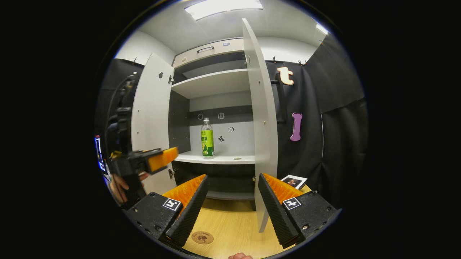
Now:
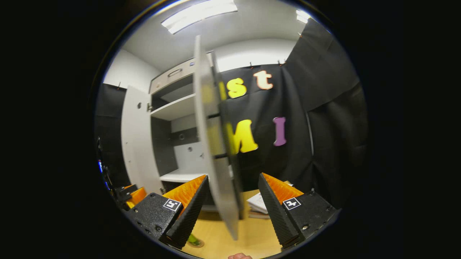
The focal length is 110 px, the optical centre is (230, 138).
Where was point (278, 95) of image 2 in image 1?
[298, 93]
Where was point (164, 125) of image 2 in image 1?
[183, 101]
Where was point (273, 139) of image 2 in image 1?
[289, 133]
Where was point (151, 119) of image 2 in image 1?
[171, 92]
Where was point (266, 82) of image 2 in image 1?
[288, 78]
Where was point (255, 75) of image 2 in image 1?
[278, 69]
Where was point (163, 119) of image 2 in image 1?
[183, 95]
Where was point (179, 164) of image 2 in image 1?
[192, 146]
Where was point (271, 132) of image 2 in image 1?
[288, 126]
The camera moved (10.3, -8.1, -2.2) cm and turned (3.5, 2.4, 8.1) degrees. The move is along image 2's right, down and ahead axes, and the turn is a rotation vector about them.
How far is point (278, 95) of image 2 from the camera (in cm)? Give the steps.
In image 1: (298, 93)
Lens distortion: too large to triangulate
Depth ≈ 91.6 cm
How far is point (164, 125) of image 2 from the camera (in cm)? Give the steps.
In image 1: (183, 101)
Lens distortion: too large to triangulate
Depth ≈ 72.4 cm
